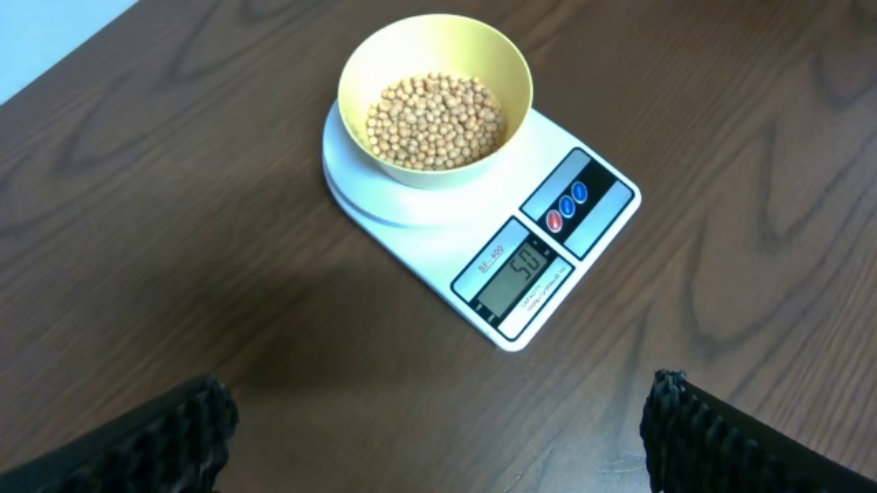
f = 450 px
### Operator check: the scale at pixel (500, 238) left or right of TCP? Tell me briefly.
Confirmed: right.

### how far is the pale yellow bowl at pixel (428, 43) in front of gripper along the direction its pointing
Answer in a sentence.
The pale yellow bowl is 26.2 centimetres ahead.

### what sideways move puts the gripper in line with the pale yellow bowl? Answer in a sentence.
It's 0.9 centimetres to the left.

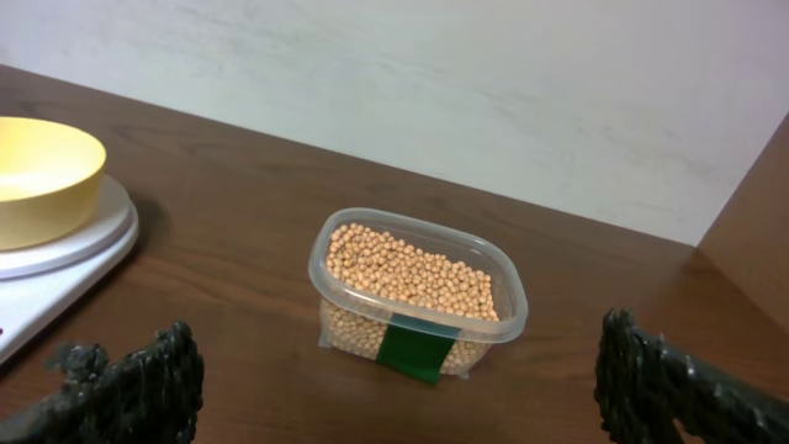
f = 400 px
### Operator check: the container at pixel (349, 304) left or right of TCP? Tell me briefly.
Confirmed: left.

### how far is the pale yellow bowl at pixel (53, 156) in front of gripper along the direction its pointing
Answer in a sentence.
The pale yellow bowl is 22.3 centimetres ahead.

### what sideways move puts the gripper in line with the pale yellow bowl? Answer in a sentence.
It's 26.0 centimetres to the left.

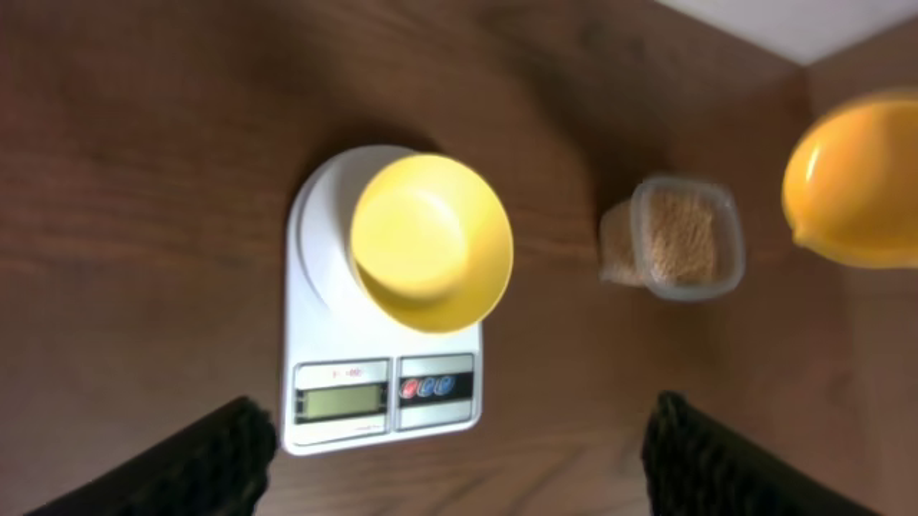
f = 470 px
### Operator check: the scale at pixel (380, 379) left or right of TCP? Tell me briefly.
Confirmed: left.

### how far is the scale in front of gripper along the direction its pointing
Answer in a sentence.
The scale is 19.5 centimetres ahead.

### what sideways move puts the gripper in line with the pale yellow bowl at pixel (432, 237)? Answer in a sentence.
It's 2.3 centimetres to the left.

